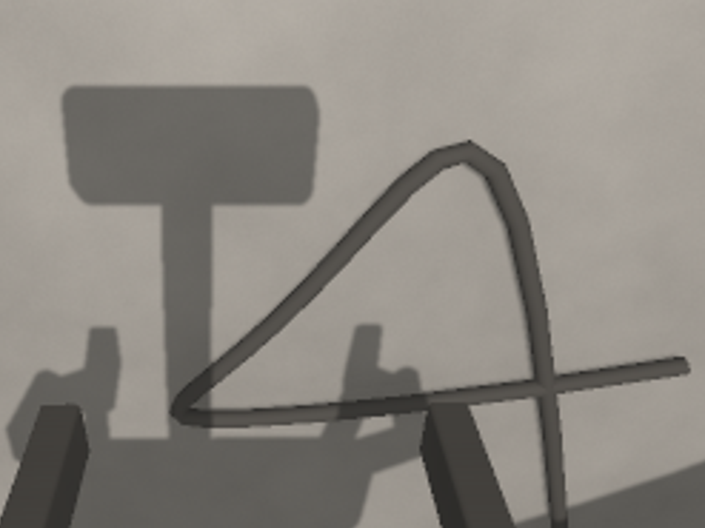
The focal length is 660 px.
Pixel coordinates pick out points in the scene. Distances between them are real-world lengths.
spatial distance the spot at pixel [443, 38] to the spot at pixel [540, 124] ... 3.9 cm
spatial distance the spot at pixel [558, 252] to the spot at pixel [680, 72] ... 6.0 cm
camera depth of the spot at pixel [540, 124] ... 19.9 cm
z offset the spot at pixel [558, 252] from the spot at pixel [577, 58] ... 3.2 cm
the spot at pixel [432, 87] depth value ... 18.8 cm
